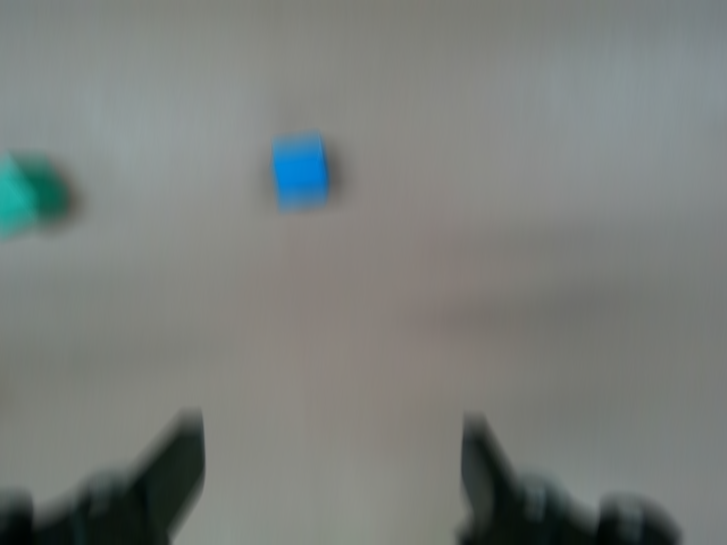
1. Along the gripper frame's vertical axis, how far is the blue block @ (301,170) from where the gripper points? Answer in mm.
up: 129
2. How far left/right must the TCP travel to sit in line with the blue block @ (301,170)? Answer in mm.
left: 50
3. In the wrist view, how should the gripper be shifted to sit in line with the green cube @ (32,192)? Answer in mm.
left: 315, then up: 109
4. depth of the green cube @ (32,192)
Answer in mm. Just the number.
427
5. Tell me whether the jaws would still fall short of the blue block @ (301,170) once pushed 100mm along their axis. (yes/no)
yes
